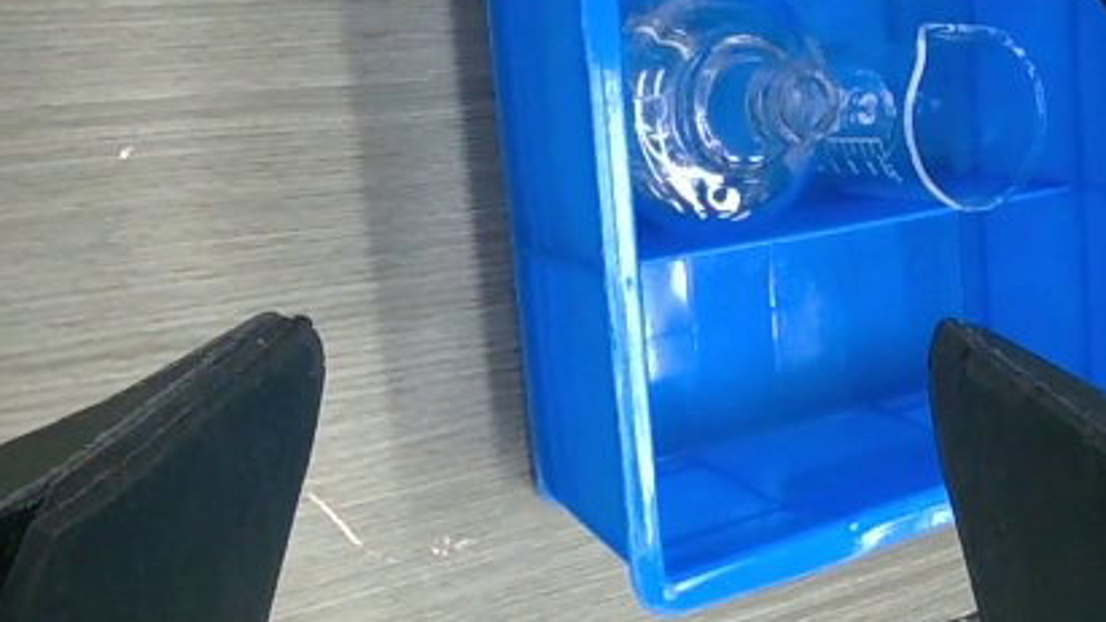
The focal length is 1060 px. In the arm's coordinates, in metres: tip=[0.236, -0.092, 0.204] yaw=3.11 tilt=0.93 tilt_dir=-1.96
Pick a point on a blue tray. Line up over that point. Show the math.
Blue tray: pixel (730, 407)
Where the gripper would land: (356, 250)
Offset right in the image ≈ 0.131 m
Offset up in the image ≈ -0.060 m
Image right, in the arm's axes = (cos(yaw), sin(yaw)) = (cos(3.11), sin(3.11)) = (-1.000, 0.032)
Image up, in the arm's axes = (-sin(yaw), cos(yaw)) = (-0.032, -1.000)
Move = offset right · image right + offset up · image up = 0.131 · (-1.000, 0.032) + (-0.060) · (-0.032, -1.000) = (-0.129, 0.064) m
New position = tip + move = (0.236, -0.092) + (-0.129, 0.064) = (0.107, -0.028) m
Distance to move = √((-0.129)² + 0.064²) = 0.144 m
Lined up before moving (within 0.02 m)? 0.144 ≥ 0.02, so no
